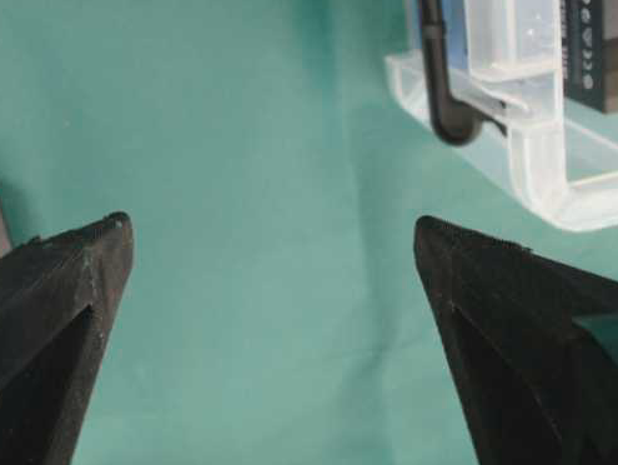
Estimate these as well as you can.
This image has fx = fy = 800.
[INFO] the surface at 421,25 camera range: 30.4 cm
[INFO] the surface at 66,29 range from camera: 35.5 cm
[INFO] depth to the surface at 485,98: 29.0 cm
[INFO] the surface at 59,134 z distance from camera: 37.1 cm
